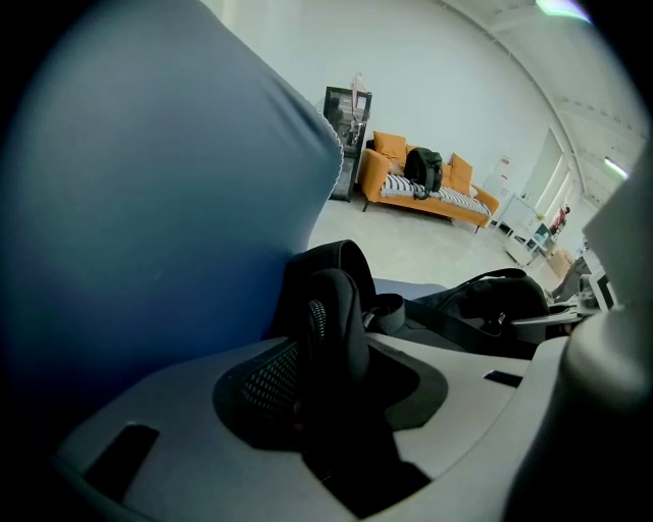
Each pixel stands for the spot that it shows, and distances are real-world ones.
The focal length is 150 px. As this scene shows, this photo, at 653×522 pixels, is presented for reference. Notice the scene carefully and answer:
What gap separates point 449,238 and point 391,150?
42.30 inches

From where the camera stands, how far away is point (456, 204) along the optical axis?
122.2cm

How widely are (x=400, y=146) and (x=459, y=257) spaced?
1255 mm

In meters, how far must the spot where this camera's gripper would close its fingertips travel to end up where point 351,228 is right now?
1.140

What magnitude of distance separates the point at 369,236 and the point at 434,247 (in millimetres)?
595

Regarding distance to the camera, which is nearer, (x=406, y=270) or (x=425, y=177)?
(x=406, y=270)

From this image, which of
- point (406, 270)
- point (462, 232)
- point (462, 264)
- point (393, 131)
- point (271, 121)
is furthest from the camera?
point (462, 232)

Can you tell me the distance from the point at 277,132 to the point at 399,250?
112.8 cm

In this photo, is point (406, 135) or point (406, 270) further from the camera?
point (406, 135)

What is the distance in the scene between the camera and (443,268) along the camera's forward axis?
0.992 meters

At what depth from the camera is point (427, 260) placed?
40.72 inches

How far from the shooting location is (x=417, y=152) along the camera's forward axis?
41.29 inches

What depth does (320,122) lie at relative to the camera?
148 millimetres

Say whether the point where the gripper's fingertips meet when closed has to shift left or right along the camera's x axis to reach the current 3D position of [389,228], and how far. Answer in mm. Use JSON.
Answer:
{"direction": "right", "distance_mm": 530}

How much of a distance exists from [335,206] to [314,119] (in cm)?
134.5

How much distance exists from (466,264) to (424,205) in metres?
0.657

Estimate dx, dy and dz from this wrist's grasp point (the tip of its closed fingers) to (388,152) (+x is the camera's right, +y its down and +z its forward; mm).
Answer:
(607, -1136, 1197)

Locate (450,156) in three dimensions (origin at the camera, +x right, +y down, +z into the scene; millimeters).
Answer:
(1535, -1289, 1394)

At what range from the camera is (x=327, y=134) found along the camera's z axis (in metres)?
0.163

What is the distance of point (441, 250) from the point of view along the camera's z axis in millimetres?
1154

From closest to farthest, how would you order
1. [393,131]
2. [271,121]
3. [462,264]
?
[271,121] → [462,264] → [393,131]

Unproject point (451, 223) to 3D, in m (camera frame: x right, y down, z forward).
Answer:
(1.534, -0.444, 1.573)

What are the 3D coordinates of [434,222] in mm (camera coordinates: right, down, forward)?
(1191, -412, 1491)

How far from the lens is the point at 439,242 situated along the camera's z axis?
123.6 cm

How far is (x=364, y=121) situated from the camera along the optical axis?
1001 millimetres
